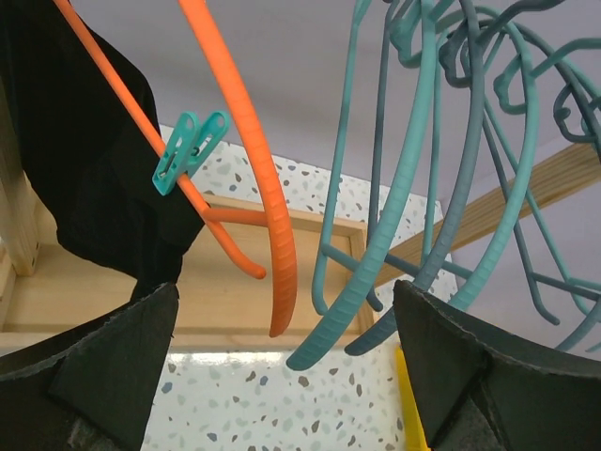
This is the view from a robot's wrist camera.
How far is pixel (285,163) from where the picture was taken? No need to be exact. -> Roughly 77 centimetres.
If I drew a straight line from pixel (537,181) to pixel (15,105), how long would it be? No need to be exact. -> Roughly 51 centimetres.
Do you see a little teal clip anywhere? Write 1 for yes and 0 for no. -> 1
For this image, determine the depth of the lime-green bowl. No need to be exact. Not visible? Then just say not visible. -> not visible
